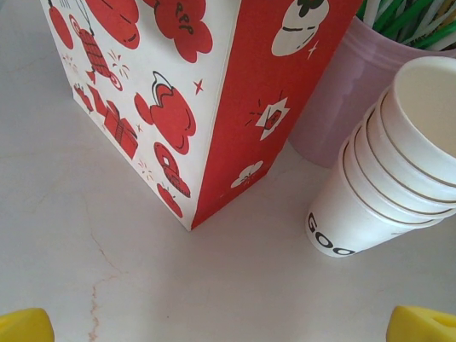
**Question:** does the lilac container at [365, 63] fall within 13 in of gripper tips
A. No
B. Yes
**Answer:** B

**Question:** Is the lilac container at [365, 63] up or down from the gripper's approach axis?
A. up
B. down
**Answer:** A

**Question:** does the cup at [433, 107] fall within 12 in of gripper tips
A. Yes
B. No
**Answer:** A

